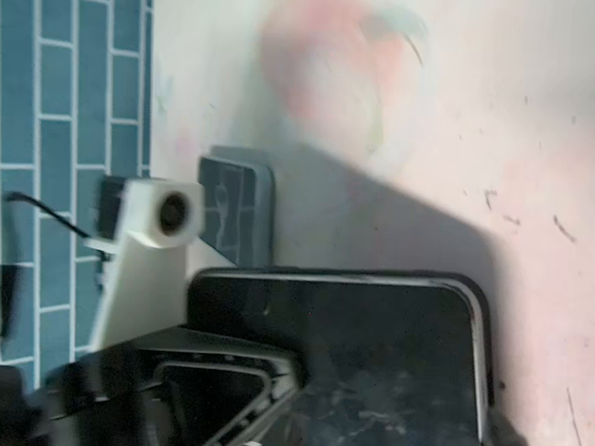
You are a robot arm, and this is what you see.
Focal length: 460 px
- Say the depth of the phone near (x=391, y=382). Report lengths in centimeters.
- About 17.8 cm from the camera.
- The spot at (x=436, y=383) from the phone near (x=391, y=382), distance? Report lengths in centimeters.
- Just about 1.9 cm.
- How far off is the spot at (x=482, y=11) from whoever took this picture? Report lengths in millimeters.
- 154 mm.
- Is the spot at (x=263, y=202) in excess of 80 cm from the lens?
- nope
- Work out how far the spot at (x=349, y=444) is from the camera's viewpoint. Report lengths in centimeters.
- The camera is 18.8 cm from the spot at (x=349, y=444).
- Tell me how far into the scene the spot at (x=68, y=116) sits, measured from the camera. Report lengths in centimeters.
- It's about 68.5 cm away.
